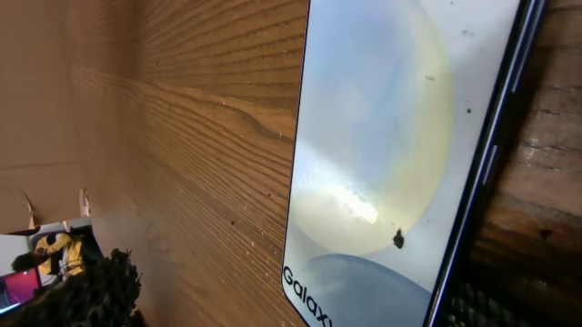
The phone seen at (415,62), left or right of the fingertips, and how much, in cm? right: 3.6 centimetres
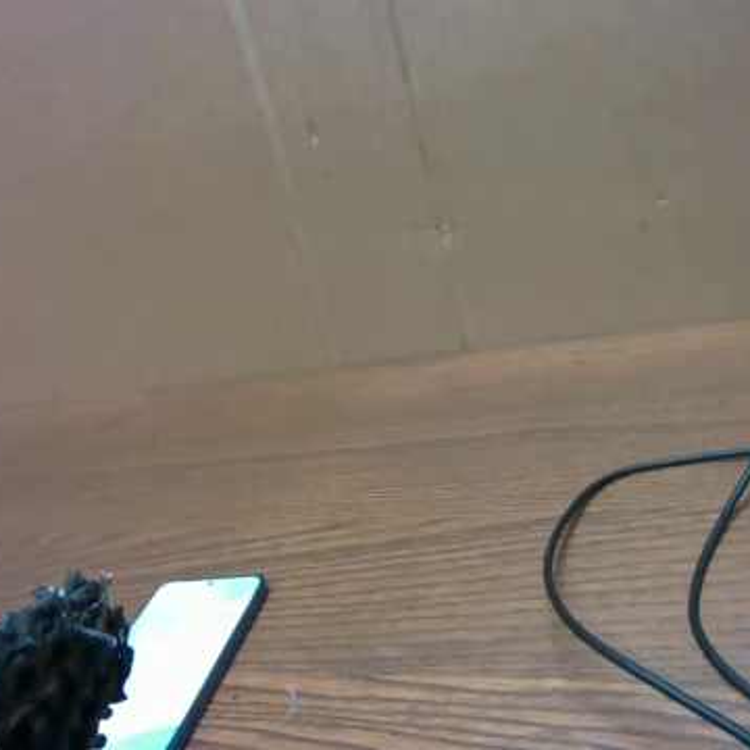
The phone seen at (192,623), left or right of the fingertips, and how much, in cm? left: 15.4 centimetres
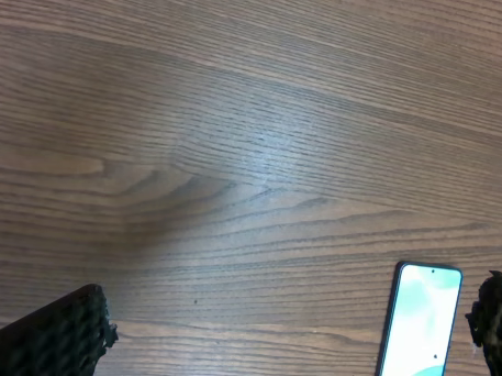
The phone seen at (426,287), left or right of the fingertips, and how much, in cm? right: 14.4 centimetres
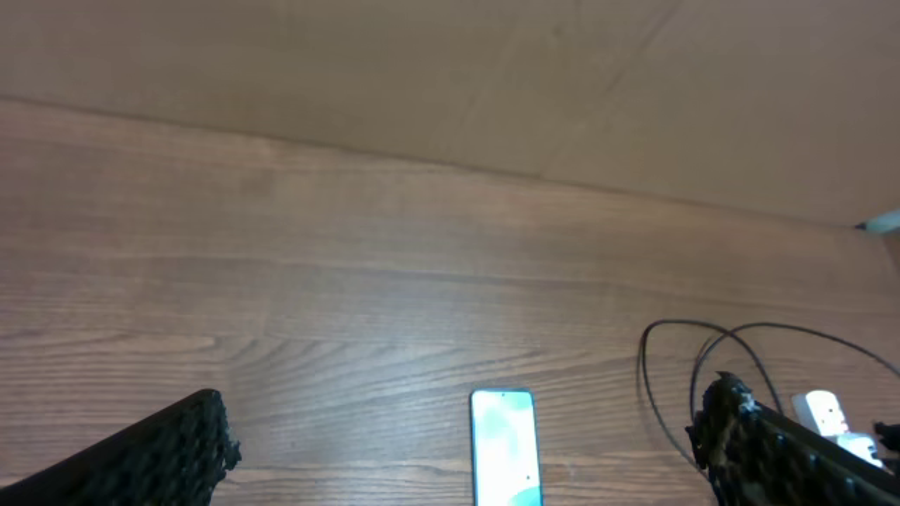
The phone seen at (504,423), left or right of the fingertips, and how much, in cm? right: 5.9 centimetres
